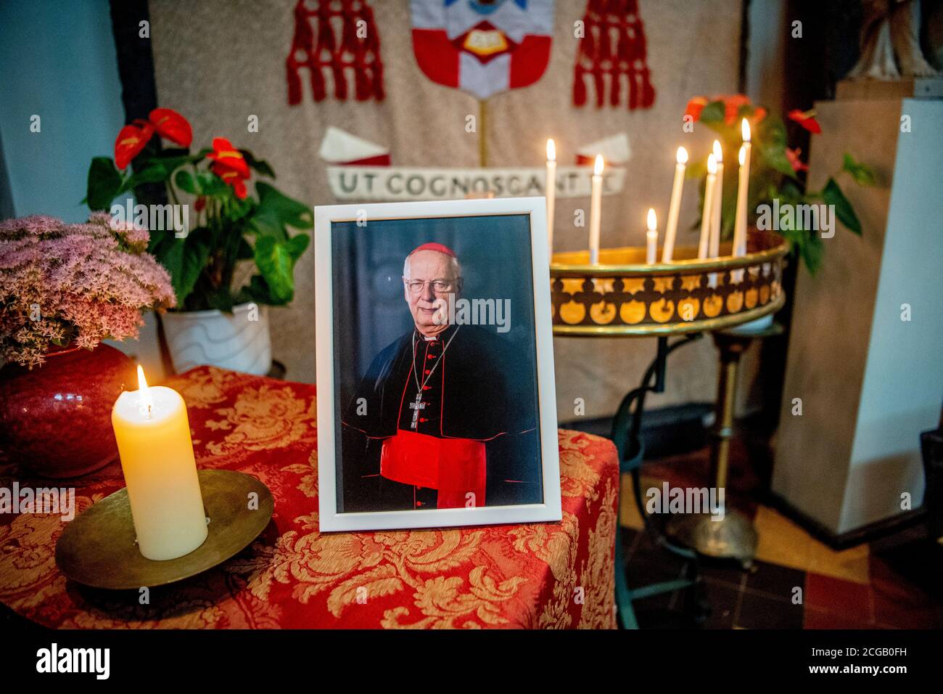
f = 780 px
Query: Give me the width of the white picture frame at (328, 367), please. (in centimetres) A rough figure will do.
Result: 22 cm
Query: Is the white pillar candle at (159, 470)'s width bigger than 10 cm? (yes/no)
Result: no
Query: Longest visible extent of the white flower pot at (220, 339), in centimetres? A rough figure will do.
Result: 16 cm
